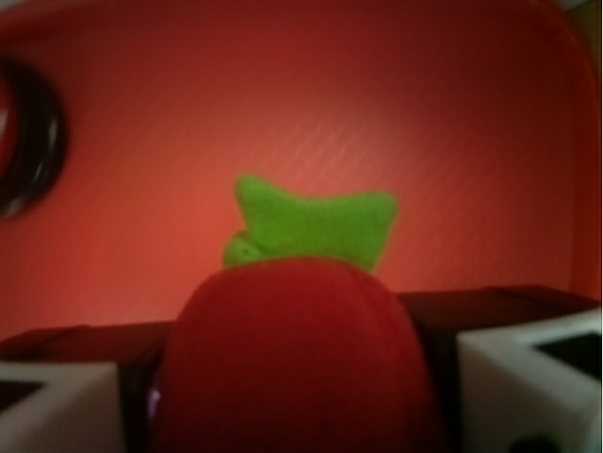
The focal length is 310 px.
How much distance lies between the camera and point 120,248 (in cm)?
15.3

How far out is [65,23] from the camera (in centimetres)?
13.6

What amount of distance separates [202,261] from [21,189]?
9.6 cm

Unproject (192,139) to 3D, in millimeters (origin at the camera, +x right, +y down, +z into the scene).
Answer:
(-45, -44, 149)

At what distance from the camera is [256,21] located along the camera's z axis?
0.474 ft

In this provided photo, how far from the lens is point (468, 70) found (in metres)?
0.151

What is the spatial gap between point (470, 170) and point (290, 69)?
10.4 centimetres

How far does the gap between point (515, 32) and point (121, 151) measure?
21.3 centimetres

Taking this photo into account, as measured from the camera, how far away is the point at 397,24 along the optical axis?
14.7 centimetres

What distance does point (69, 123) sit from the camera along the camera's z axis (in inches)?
5.71

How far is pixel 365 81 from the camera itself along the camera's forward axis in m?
0.150

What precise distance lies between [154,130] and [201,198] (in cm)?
3.9

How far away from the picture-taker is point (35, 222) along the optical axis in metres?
0.150

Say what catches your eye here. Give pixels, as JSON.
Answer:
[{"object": "green stem", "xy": [316, 226]}, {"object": "ball", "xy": [292, 363]}]

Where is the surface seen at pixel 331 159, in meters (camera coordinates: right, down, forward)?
(0.022, -0.035, 0.153)
